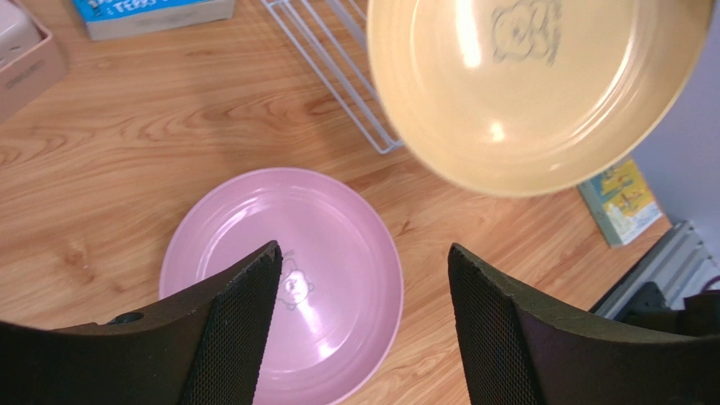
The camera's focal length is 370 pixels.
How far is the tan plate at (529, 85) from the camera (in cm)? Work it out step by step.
Real size ≈ 18.0 cm
Edges: (380, 98), (675, 98)
Apparent size = 675 − 380 = 295 px
Depth = focal length × real size / apparent size = 370 × 18.0 / 295 = 22.6 cm
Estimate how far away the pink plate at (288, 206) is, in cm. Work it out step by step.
Real size ≈ 19.7 cm
Edges: (211, 191), (372, 373)
Apparent size = √((372 − 211)² + (373 − 191)²) = 243 px
Depth = focal length × real size / apparent size = 370 × 19.7 / 243 = 30.0 cm
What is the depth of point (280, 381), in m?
0.287
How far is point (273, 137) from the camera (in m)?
0.358
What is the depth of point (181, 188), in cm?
30.8
